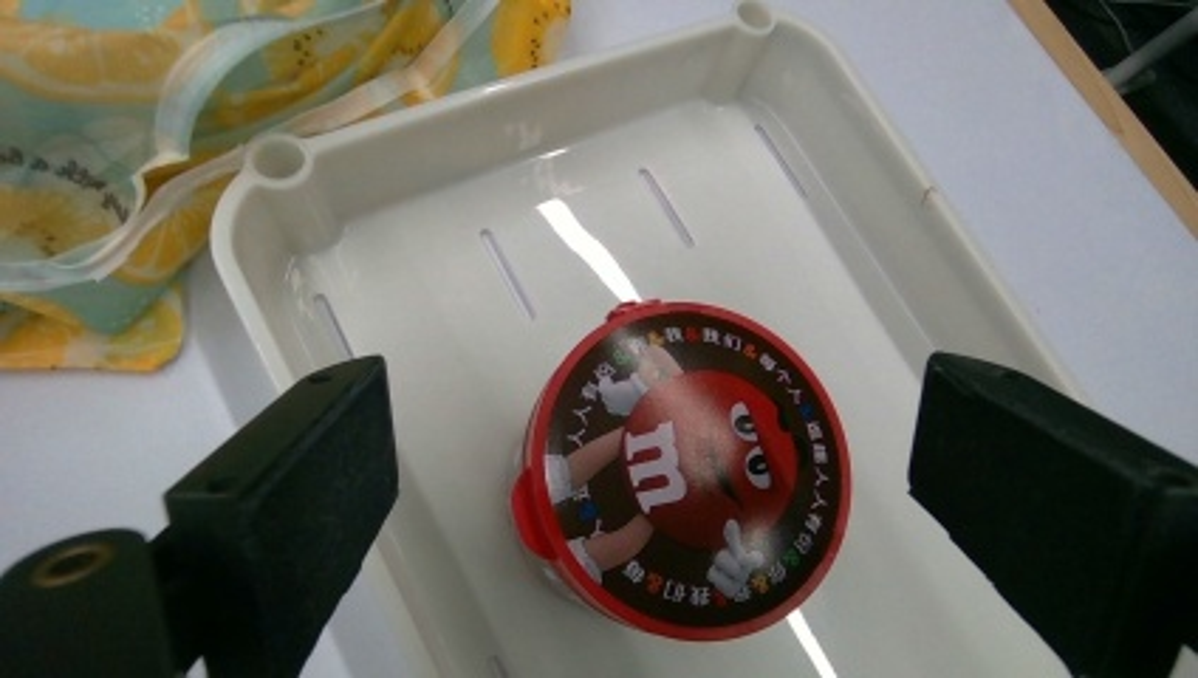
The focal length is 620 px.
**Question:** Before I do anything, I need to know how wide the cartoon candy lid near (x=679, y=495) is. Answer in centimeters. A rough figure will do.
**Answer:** 6

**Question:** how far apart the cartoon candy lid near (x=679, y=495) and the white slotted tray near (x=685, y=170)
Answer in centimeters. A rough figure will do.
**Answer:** 15

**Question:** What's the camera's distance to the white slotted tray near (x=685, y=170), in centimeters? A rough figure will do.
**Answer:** 23

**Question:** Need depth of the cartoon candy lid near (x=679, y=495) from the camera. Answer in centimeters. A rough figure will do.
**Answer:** 11

